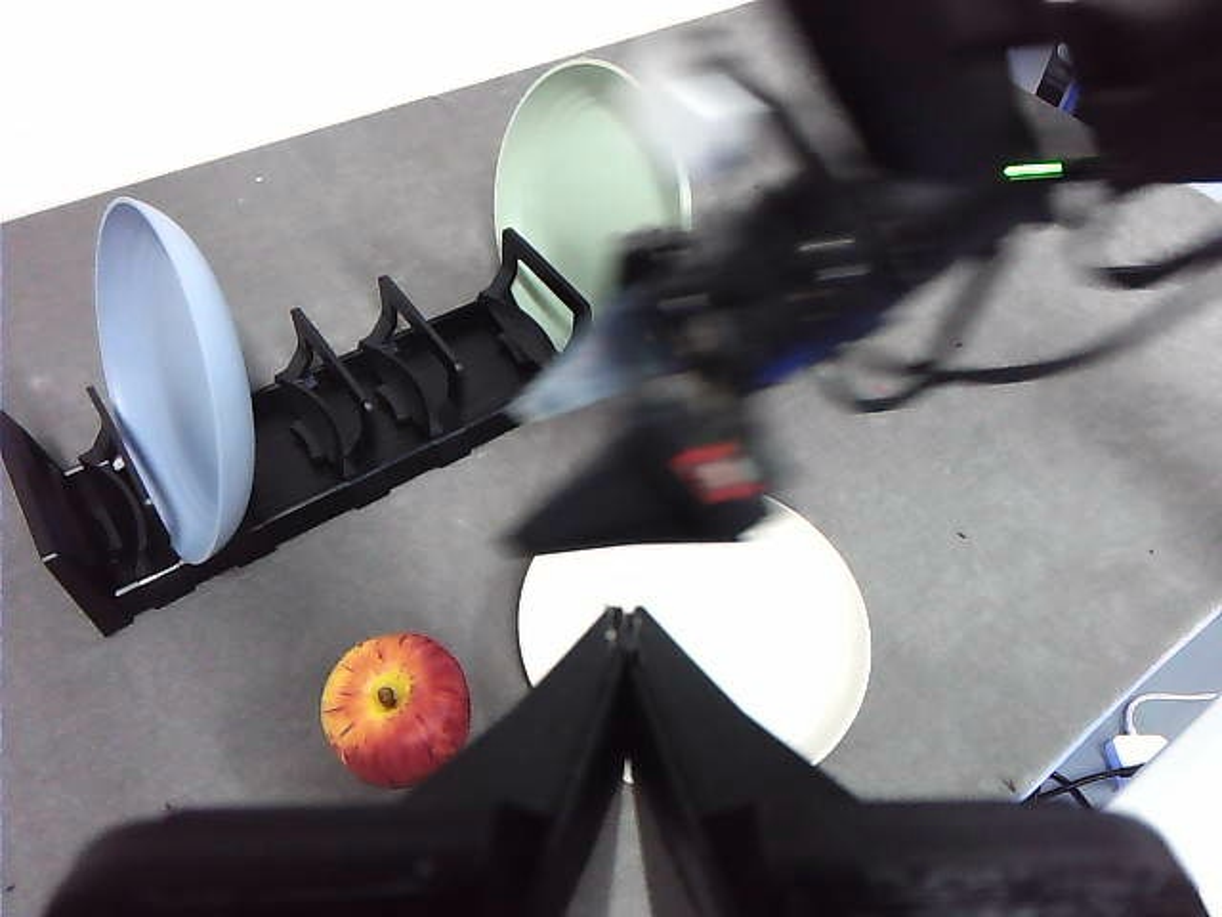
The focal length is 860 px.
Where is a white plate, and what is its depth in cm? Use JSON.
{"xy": [766, 610], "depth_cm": 51.9}
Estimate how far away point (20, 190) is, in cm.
70.2
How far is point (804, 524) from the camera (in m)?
0.54
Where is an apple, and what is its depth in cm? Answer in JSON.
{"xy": [396, 698], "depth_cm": 41.8}
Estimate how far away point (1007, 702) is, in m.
0.50
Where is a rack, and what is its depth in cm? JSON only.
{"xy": [350, 425], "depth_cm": 57.3}
